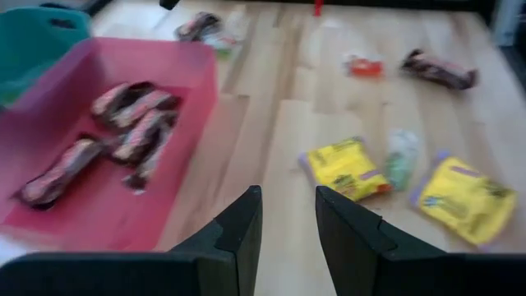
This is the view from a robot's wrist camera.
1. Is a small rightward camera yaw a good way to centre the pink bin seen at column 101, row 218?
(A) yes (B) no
(B) no
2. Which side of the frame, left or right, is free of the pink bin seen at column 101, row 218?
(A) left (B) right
(B) right
